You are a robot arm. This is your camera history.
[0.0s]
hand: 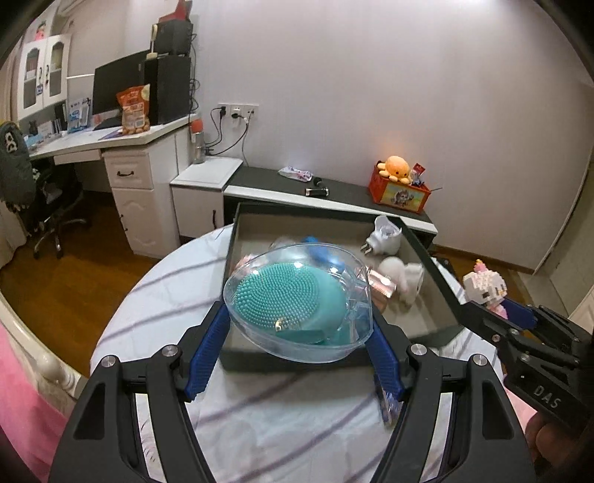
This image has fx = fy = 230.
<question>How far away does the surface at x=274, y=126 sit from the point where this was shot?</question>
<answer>1187 mm</answer>
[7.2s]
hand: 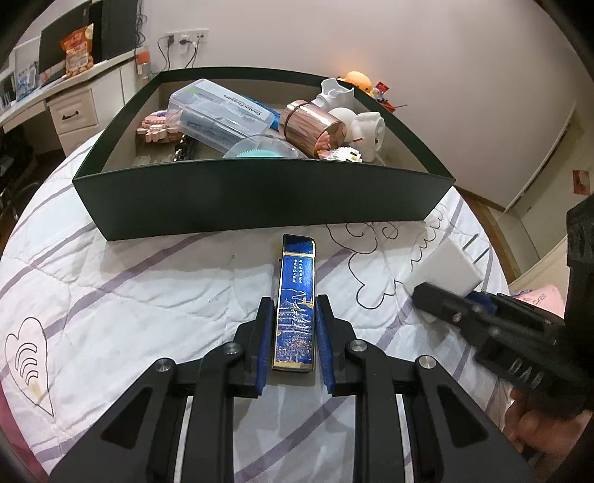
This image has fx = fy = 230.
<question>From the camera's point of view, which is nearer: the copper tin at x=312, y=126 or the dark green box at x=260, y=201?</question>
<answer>the dark green box</answer>
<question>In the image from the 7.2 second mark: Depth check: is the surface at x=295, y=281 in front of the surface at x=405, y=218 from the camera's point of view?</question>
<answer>yes</answer>
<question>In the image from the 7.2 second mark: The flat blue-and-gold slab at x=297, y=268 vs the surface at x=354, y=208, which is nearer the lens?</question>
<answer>the flat blue-and-gold slab at x=297, y=268</answer>
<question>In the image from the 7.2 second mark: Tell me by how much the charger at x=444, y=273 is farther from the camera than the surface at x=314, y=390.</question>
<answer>25 mm</answer>
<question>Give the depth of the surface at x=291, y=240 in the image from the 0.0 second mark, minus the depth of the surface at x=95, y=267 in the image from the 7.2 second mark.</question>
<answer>257 mm</answer>
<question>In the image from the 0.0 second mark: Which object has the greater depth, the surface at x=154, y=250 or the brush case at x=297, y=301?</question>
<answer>the surface at x=154, y=250</answer>
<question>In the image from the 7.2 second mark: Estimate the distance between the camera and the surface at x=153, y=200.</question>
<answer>108 mm</answer>
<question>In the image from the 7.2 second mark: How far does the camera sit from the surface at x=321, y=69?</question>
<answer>993 mm</answer>
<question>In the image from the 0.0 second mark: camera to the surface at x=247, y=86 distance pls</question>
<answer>1036 mm</answer>
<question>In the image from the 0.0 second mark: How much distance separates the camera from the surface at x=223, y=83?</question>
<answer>1021 mm</answer>
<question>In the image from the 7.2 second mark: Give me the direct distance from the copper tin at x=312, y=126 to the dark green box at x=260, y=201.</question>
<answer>100 mm</answer>
